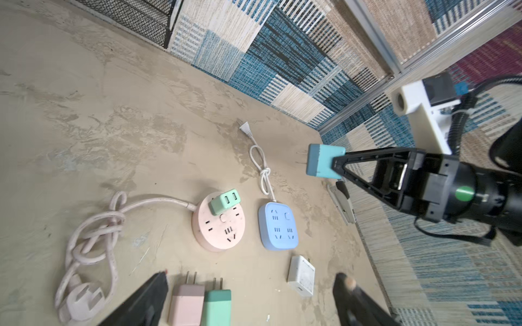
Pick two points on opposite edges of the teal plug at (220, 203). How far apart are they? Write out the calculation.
Actual span ≈ 5.8 cm
Edge pixels: (210, 210), (238, 193)
Apparent span = √((238 - 210)² + (210 - 193)²) = 33 px
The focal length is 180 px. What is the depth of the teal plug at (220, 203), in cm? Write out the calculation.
Distance from the camera = focal length · actual span / apparent span = 180 · 5.8 / 33 = 31.6 cm
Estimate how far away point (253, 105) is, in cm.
65.8
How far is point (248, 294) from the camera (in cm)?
33.9
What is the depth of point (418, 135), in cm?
21.9
